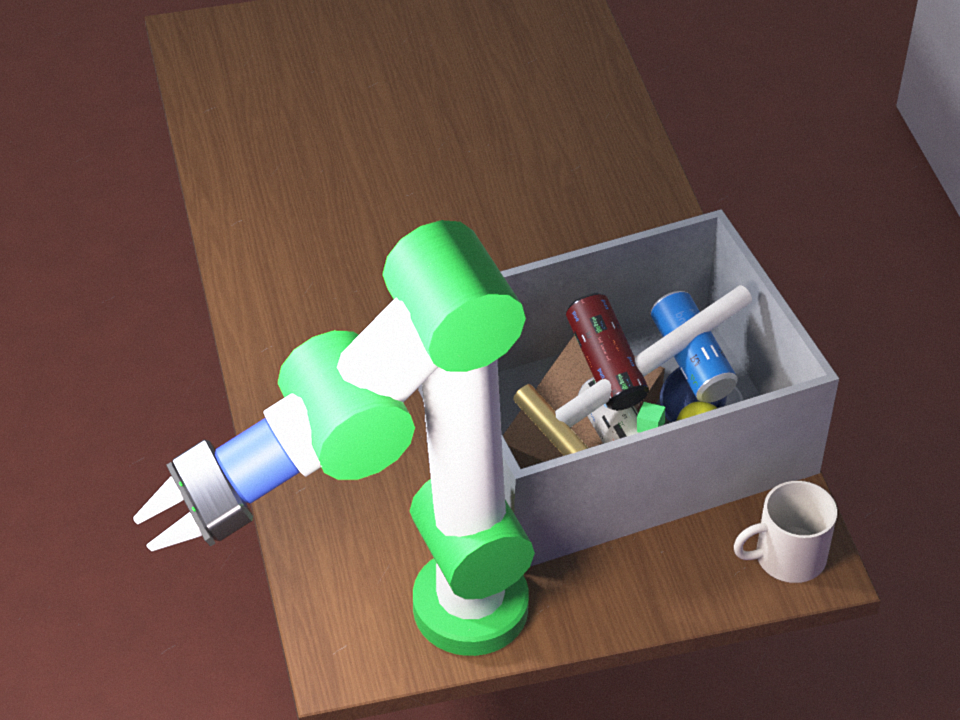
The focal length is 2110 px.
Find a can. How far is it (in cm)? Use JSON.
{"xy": [607, 350], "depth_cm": 243.0}
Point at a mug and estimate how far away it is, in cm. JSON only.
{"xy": [792, 532], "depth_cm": 246.4}
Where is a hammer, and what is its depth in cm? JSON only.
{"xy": [602, 389], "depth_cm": 241.4}
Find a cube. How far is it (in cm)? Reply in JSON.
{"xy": [650, 417], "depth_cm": 241.3}
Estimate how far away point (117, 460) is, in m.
3.47
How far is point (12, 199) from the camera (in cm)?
388.8
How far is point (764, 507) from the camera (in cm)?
238.6
